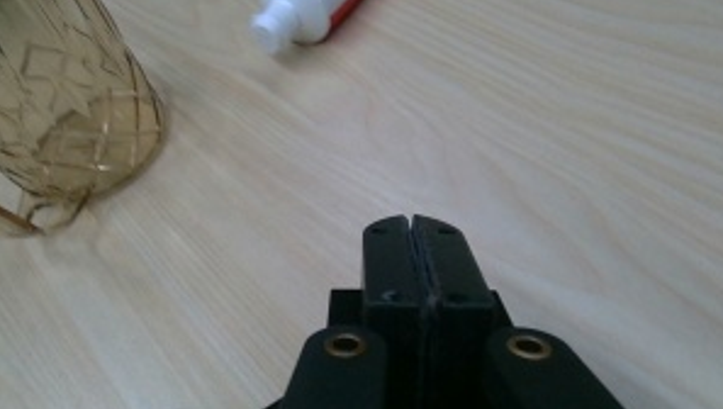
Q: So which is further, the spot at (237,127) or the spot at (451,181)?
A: The spot at (237,127)
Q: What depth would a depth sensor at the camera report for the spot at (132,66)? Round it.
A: Approx. 0.22 m
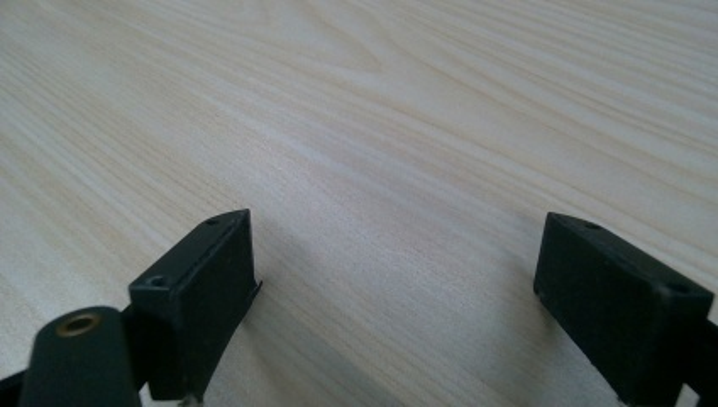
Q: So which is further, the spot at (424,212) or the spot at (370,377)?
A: The spot at (424,212)
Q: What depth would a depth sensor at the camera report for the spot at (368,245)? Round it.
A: Approx. 0.11 m
